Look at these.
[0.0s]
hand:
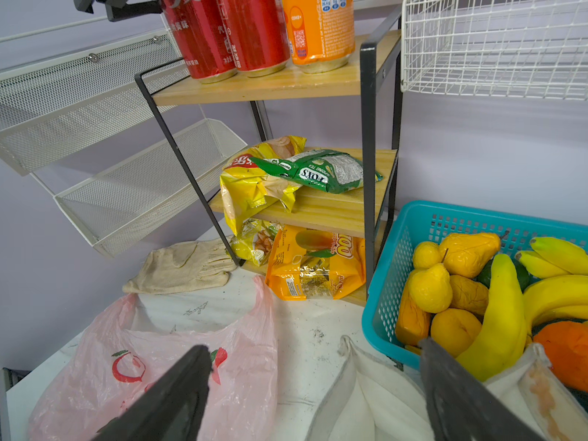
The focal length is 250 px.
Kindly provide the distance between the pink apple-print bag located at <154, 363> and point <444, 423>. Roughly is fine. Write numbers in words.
Four hundred sixty-five millimetres.
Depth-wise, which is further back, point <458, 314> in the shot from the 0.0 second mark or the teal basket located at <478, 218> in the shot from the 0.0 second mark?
The teal basket located at <478, 218> in the shot from the 0.0 second mark.
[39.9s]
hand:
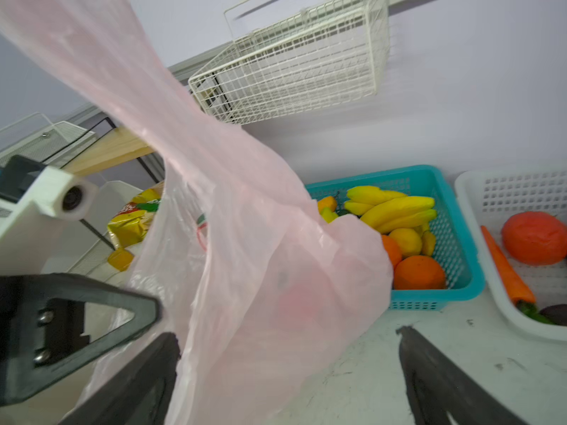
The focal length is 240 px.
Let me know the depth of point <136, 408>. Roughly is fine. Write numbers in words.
Seventy-four millimetres.
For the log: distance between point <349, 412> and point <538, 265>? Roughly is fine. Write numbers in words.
Three hundred forty-two millimetres.
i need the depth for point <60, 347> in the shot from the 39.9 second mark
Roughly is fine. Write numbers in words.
One hundred sixty millimetres.
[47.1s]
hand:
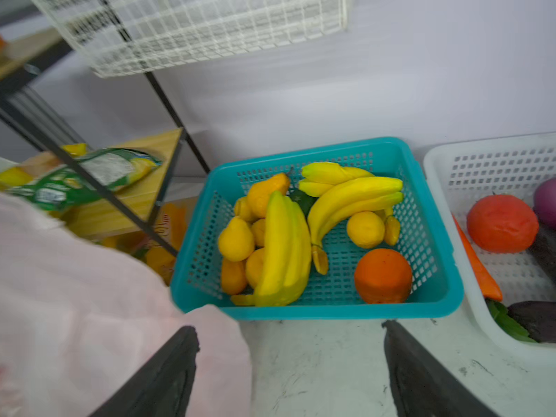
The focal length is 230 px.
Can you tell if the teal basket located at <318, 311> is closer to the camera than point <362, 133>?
Yep.
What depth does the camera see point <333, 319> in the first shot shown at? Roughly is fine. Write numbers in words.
Four hundred thirty millimetres.
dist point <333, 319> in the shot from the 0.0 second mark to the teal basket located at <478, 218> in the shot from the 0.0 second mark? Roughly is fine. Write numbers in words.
Two hundred eighty-six millimetres.
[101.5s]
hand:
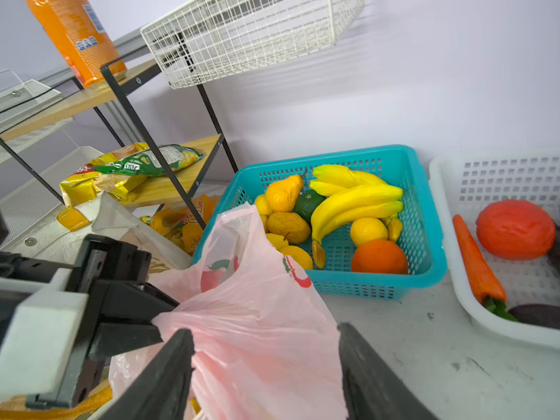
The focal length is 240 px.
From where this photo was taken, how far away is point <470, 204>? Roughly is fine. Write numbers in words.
Four hundred fourteen millimetres.
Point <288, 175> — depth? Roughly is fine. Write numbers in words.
Five hundred fourteen millimetres.
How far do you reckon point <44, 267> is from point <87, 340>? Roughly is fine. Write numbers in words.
Sixty-seven millimetres.
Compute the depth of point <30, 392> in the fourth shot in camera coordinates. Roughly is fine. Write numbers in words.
Eighty-four millimetres.
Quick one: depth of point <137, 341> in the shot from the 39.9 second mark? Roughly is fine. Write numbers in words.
One hundred seventy-five millimetres.
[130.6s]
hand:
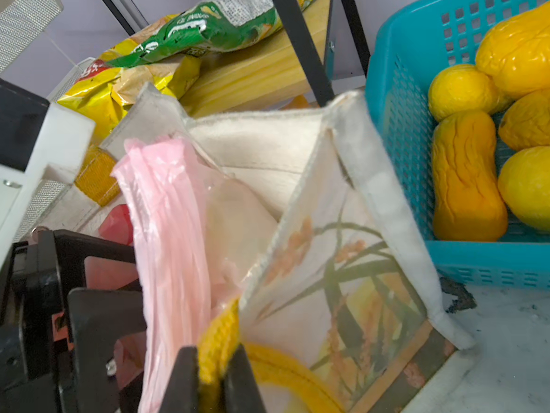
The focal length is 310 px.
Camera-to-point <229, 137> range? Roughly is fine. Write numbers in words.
One hundred thirty millimetres.
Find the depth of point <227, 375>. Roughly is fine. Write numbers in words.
Eighty-one millimetres.
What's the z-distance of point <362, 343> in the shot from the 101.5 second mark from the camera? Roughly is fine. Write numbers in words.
Eighty-three millimetres.
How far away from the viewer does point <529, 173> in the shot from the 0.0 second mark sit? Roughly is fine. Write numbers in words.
Three hundred sixty-nine millimetres.
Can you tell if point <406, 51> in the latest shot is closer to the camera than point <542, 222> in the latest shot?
Nope.
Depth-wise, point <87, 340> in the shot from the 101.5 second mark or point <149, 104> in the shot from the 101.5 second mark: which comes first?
Point <87, 340> in the shot from the 101.5 second mark.
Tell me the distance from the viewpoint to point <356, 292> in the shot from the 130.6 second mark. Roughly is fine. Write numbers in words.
One hundred forty-eight millimetres.
